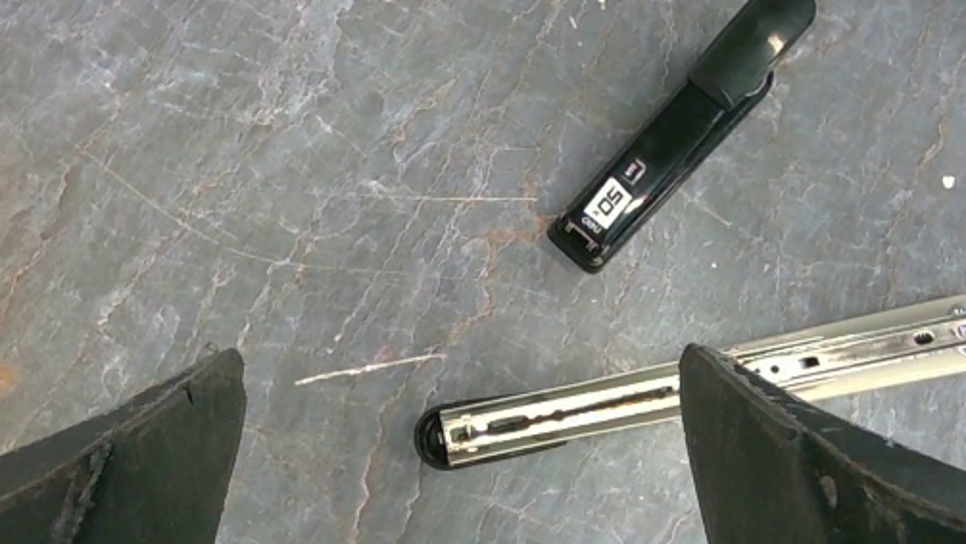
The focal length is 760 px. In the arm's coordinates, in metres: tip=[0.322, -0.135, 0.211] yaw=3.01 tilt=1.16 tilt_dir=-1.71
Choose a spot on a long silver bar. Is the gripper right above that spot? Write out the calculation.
Long silver bar: pixel (965, 333)
Going straight down, the gripper lands at: (458, 437)
Offset right in the picture: about 0.227 m
Offset up in the picture: about 0.044 m
Picture right, in the arm's axes = (cos(yaw), sin(yaw)) = (cos(3.01), sin(3.01)) = (-0.991, 0.131)
Picture up, in the arm's axes = (-sin(yaw), cos(yaw)) = (-0.131, -0.991)
Move = offset right * picture right + offset up * picture up = 0.227 * (-0.991, 0.131) + 0.044 * (-0.131, -0.991) = (-0.231, -0.014) m
New position = tip + move = (0.322, -0.135) + (-0.231, -0.014) = (0.091, -0.149) m
Length of the move = sqrt((-0.231)^2 + (-0.014)^2) = 0.231 m
Lined up (within 0.02 m)? 0.231 >= 0.02, so no
